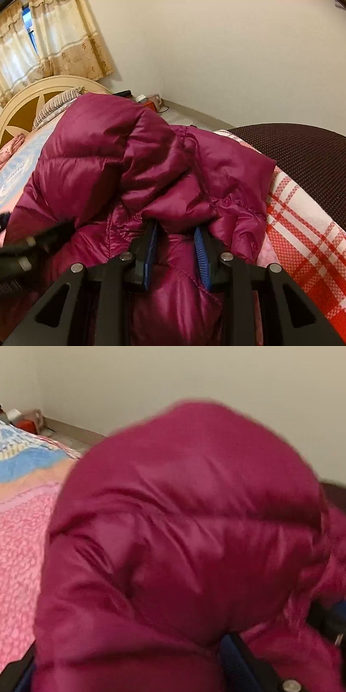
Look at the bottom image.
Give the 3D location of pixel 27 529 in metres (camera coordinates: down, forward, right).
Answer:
(0.006, 0.219, -0.139)

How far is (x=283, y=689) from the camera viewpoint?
2.55 inches

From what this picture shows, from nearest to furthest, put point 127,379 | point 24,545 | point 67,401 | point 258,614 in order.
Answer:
point 258,614
point 24,545
point 127,379
point 67,401

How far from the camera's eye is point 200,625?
100mm

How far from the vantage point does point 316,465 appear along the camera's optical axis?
833 millimetres

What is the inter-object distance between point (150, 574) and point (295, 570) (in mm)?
75

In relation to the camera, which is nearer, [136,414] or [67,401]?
[136,414]

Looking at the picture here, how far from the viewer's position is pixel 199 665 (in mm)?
84

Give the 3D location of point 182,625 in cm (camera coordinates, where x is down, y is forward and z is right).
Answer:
(4.2, 9.6, 0.4)

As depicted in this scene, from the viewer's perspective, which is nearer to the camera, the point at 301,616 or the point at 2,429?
the point at 301,616

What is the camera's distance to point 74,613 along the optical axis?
0.247 feet

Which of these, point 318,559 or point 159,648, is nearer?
point 159,648

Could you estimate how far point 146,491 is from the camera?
102 mm

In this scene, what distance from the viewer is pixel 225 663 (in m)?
0.092

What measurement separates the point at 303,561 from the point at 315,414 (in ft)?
2.793

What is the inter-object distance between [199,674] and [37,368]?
208.8cm

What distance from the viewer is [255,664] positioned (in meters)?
0.079

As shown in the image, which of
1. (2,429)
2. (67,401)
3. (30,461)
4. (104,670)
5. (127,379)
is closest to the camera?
(104,670)

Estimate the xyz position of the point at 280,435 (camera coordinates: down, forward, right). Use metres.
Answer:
(-0.326, 0.875, 0.408)

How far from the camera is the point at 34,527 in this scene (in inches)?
8.76

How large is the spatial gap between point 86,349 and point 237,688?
1592mm

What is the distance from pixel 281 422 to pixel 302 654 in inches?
36.07

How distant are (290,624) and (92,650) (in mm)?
105
